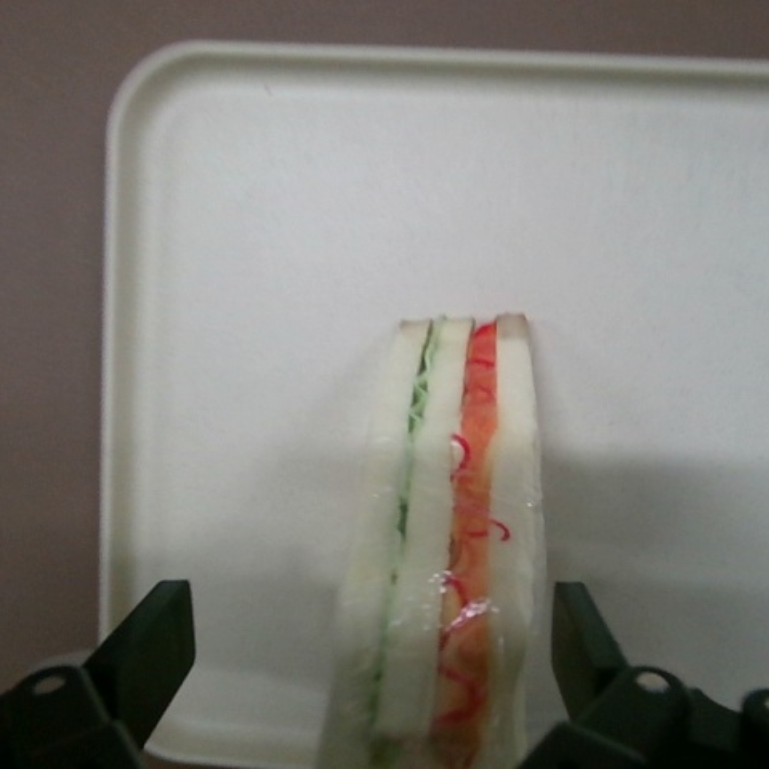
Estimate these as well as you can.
To land the fingertips on the sandwich at (x=452, y=545), translate the gripper 1.9 cm to the right, 1.4 cm up and 0.2 cm back.
For the fingertips to be even with the tray at (x=708, y=241), the arm must advance 7.3 cm.
Measured sideways from the fingers, the position of the tray at (x=708, y=241) is 11.4 cm to the right.
Measured in the wrist cam image, the tray at (x=708, y=241)'s vertical distance from the end effector's aim line is 9.6 cm up.
